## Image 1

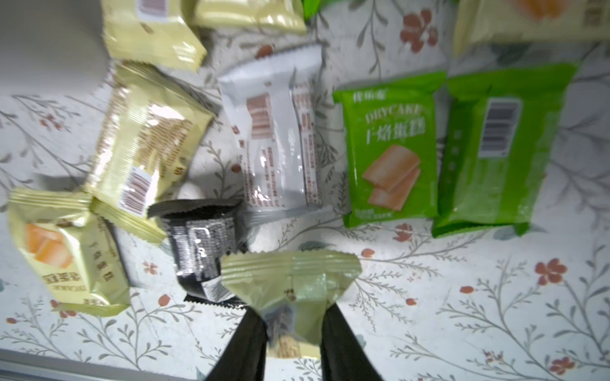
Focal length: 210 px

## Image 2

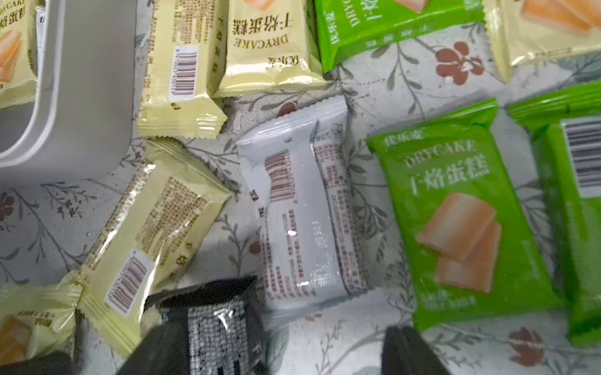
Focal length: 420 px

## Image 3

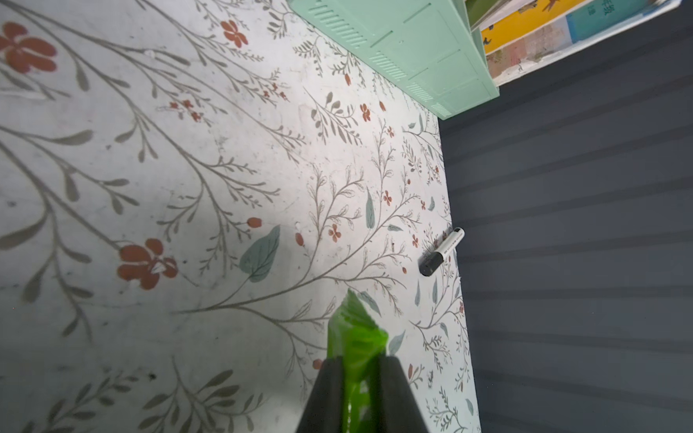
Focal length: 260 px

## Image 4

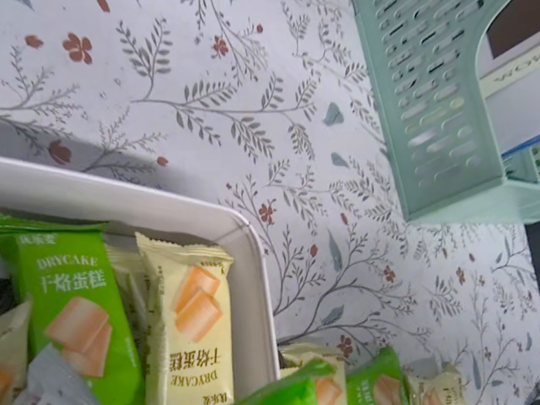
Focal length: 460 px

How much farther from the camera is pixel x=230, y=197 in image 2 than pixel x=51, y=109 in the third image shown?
11.1 cm.

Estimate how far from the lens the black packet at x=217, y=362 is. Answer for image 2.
16.9 cm.

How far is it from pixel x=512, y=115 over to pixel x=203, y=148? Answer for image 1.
16.2 cm.

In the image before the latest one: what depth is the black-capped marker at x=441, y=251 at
30.7 cm.

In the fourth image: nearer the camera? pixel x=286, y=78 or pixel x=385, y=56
Pixel x=286, y=78.

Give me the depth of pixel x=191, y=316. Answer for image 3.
11.2 cm.

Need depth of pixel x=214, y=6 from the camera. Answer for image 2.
19.9 cm.

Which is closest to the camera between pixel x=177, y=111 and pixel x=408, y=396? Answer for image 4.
Pixel x=177, y=111.

